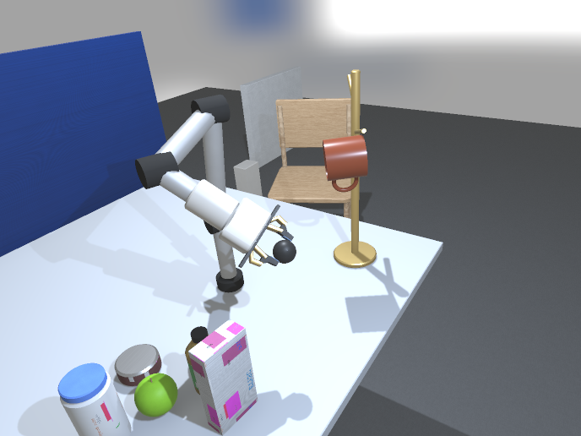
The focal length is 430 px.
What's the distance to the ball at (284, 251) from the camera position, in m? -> 0.746
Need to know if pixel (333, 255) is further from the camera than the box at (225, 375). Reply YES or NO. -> YES
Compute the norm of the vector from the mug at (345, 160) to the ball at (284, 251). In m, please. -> 0.254
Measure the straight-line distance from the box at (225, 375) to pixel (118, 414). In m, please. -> 0.192
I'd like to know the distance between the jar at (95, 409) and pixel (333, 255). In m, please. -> 0.678
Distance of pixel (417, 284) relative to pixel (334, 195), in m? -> 1.148
